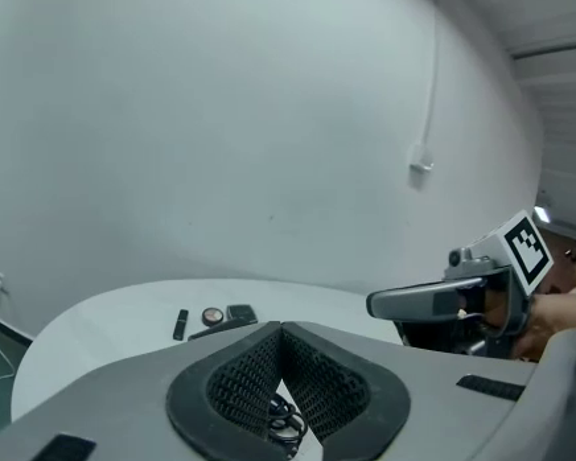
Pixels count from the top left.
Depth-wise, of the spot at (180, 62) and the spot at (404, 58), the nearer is the spot at (180, 62).
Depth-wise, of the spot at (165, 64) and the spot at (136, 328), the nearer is the spot at (136, 328).
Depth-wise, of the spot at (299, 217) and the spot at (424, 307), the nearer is the spot at (424, 307).
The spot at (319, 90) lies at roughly 542 mm from the camera.
